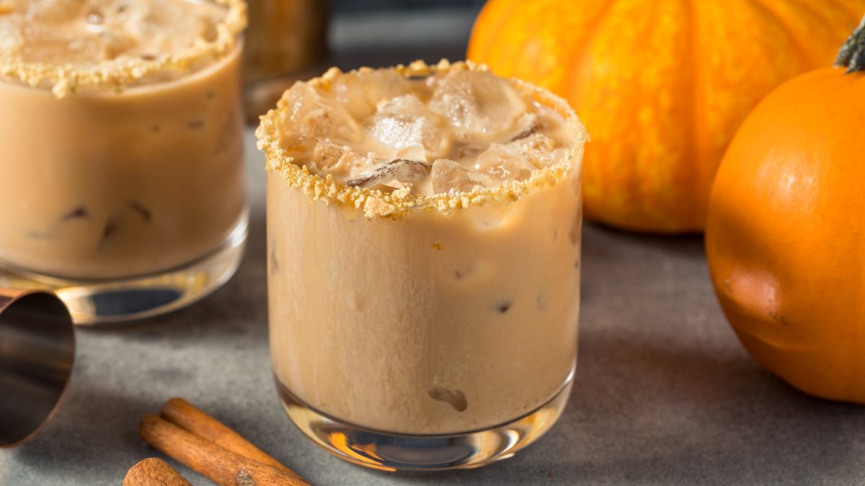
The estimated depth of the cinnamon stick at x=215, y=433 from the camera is 43.8 centimetres.
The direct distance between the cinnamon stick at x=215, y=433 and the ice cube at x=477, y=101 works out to 11.1 centimetres.
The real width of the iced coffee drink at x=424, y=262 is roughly 7.4 centimetres.
